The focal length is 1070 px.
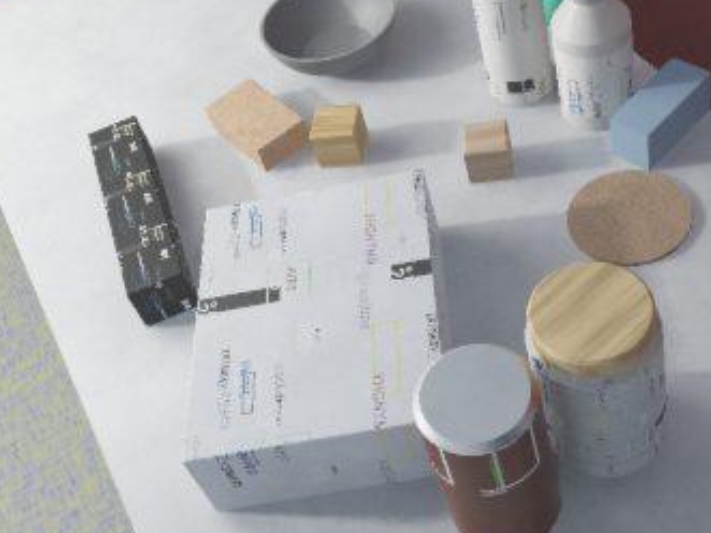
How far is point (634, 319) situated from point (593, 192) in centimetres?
23.2

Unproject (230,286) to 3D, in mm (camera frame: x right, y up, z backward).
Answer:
(-82, -13, -718)

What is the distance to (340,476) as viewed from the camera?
0.659 metres

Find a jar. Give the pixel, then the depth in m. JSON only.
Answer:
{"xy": [600, 368], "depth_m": 0.548}

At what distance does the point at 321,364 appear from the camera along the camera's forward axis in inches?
25.97

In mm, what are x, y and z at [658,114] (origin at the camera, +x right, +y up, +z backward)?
(220, 110, -759)

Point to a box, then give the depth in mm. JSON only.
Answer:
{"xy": [142, 222], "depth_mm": 813}

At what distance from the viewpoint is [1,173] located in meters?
0.954

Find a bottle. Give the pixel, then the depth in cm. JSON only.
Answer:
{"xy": [591, 50], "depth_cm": 75.2}

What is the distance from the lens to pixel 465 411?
54.5cm

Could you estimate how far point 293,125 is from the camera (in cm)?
86.4

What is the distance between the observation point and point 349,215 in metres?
0.733

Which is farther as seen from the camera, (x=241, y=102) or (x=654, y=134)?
(x=241, y=102)

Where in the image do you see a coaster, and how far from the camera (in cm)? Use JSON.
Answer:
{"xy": [630, 218], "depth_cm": 74.8}

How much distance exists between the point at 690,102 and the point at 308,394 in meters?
0.362

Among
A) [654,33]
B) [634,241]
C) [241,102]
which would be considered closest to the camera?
[634,241]

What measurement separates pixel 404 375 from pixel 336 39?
1.376 feet

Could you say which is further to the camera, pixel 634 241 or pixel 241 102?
pixel 241 102

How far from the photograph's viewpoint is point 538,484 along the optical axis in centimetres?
57.6

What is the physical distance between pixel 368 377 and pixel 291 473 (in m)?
0.075

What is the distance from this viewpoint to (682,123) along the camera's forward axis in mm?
778
